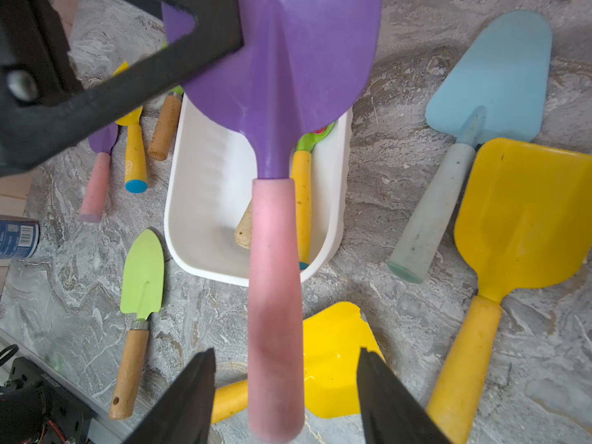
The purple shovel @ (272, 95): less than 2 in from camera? No
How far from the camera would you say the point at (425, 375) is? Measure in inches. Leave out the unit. 8.4
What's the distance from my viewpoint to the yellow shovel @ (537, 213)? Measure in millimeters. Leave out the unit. 188
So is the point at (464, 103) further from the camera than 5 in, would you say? Yes
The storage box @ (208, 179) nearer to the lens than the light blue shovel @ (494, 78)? No
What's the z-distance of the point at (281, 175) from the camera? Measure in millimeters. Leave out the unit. 103
